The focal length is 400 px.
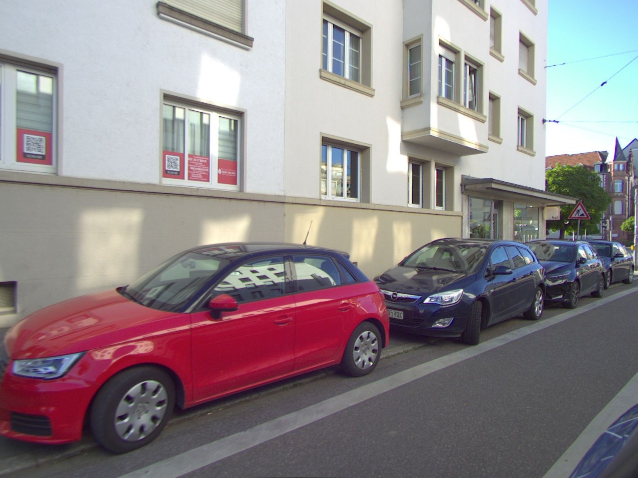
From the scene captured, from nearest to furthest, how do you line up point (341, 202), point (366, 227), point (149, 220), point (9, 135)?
point (9, 135)
point (149, 220)
point (341, 202)
point (366, 227)

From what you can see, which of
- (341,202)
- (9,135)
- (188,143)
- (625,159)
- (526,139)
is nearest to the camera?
(9,135)

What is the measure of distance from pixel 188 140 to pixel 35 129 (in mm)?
2444

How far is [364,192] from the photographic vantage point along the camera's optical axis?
11.0 meters

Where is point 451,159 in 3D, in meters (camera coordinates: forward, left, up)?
(13.77, -4.52, 2.63)

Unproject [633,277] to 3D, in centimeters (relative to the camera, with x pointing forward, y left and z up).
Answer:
(1465, -1113, -133)

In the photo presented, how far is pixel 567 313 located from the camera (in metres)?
8.13

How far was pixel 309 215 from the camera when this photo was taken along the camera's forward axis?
30.6 feet

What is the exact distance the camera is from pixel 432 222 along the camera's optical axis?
42.5 ft

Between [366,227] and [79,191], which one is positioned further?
[366,227]

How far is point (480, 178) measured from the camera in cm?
1381

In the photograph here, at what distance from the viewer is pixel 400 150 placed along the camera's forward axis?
38.6 ft

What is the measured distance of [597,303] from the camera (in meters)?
9.37

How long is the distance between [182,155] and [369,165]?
17.4 feet

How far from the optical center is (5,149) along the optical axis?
555cm

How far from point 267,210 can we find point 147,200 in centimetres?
256

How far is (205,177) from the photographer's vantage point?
7.78m

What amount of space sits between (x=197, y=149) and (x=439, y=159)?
27.5 ft

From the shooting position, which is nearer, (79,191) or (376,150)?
(79,191)

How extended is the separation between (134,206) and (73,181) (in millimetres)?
974

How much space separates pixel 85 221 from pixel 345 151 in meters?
8.67

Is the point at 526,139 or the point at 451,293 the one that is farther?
the point at 526,139

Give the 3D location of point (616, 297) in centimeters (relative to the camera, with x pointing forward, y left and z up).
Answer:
(1032, -742, -142)
